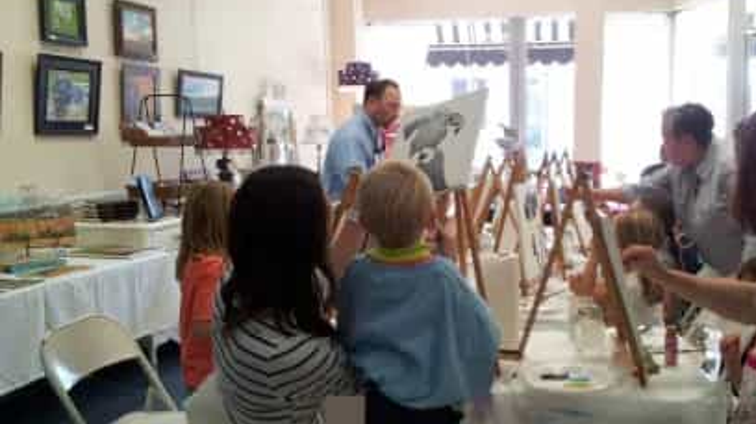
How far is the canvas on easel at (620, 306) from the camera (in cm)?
170.2
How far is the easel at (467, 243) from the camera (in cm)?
206.8
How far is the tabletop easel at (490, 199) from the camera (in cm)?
282.8
